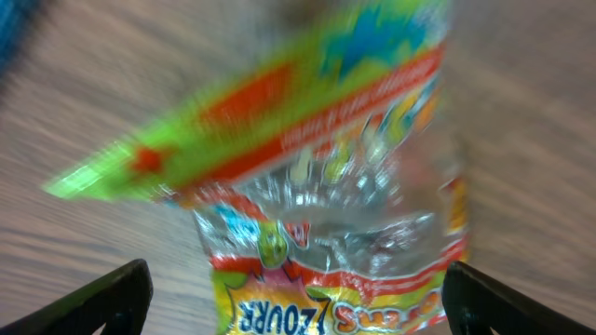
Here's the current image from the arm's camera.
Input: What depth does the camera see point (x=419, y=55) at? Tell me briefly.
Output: 0.120 m, roughly.
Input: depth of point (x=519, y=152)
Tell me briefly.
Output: The camera is 0.140 m from point (x=519, y=152).
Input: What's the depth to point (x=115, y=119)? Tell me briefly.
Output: 0.141 m, roughly.
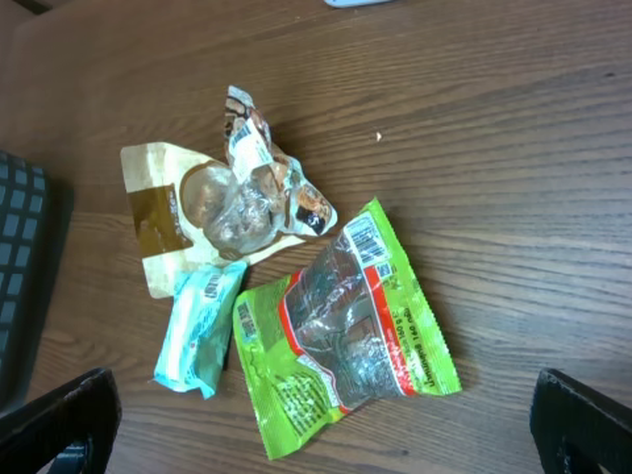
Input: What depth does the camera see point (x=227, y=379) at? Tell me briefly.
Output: 0.407 m, roughly.
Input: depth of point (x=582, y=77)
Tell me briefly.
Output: The camera is 0.292 m from point (x=582, y=77).
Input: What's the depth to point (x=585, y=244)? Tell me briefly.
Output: 0.272 m, roughly.
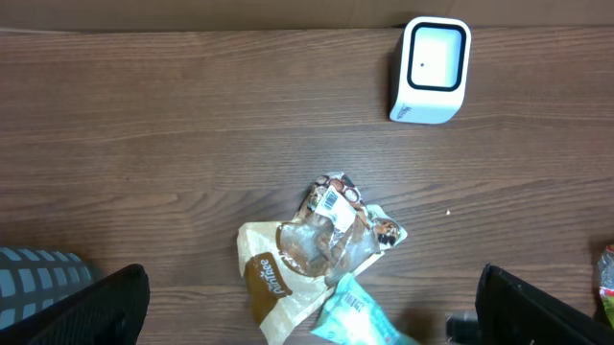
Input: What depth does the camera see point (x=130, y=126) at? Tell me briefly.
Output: 0.448 m, roughly.
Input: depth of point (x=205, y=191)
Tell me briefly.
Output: The camera is 0.432 m from point (x=205, y=191).
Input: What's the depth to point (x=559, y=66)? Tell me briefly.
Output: 0.493 m, roughly.
